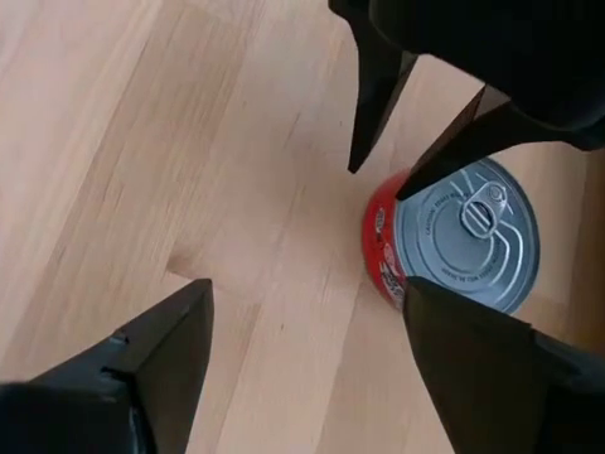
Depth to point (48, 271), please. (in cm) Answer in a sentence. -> From the viewpoint of this photo, point (48, 271) is 16.3 centimetres away.
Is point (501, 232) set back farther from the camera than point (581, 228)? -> No
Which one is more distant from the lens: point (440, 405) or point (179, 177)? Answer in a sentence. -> Out of point (440, 405) and point (179, 177), the one further from the camera is point (179, 177).
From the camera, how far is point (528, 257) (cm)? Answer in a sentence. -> The distance from the camera to point (528, 257) is 20.5 centimetres.
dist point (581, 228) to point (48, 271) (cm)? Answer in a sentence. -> In the real scene, point (581, 228) and point (48, 271) are separated by 30.6 centimetres, point to point.
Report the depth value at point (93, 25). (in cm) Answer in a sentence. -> The estimated depth of point (93, 25) from the camera is 18.4 centimetres.
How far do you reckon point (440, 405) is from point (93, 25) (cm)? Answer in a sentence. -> Going straight from point (440, 405) to point (93, 25) covers 20.7 centimetres.
